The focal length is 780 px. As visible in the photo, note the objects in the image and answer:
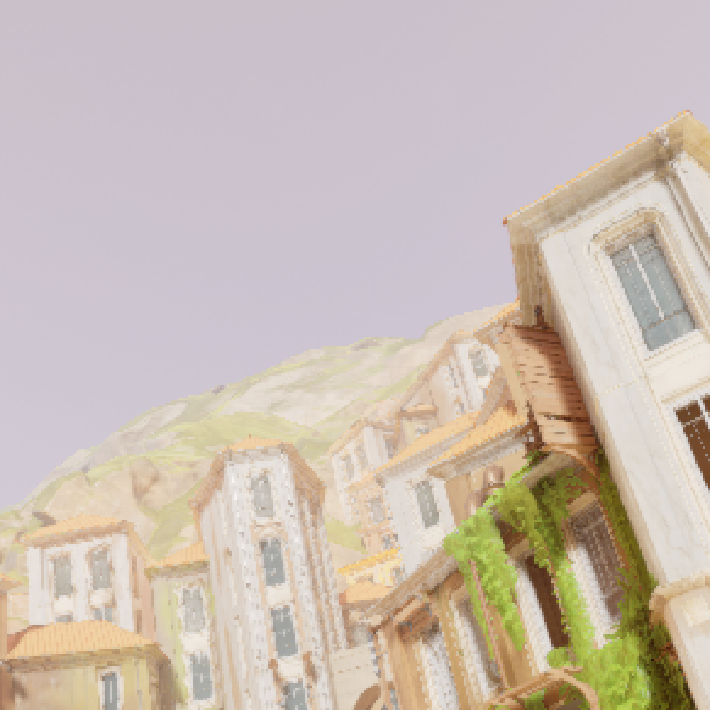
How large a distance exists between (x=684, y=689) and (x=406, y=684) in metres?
10.8

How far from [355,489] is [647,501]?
5463 cm

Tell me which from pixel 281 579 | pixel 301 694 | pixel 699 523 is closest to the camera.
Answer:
pixel 699 523

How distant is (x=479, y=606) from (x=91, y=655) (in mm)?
26003

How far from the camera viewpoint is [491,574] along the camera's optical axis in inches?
736

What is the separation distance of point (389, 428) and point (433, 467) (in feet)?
157

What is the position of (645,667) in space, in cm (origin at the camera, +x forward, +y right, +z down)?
(1437, 587, 629)

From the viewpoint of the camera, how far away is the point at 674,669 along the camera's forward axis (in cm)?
1335

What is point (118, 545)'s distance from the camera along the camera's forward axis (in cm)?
5099

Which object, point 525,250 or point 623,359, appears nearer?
point 623,359

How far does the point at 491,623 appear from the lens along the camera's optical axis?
60.7 feet

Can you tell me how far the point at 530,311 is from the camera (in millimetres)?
19246

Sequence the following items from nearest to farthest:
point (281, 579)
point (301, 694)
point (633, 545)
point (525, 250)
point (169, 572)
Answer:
1. point (633, 545)
2. point (525, 250)
3. point (301, 694)
4. point (281, 579)
5. point (169, 572)

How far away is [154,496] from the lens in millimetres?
70304

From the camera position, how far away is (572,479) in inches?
672

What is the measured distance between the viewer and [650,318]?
49.1 feet

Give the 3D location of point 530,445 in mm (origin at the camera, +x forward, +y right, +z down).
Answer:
(18729, 4369, 2259)

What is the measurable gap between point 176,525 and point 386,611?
42210 mm

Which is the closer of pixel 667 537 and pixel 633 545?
pixel 667 537

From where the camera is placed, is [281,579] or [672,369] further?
[281,579]

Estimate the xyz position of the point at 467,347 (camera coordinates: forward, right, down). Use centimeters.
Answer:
(6739, 991, -32)

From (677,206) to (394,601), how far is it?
1428cm

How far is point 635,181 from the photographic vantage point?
15.8 m
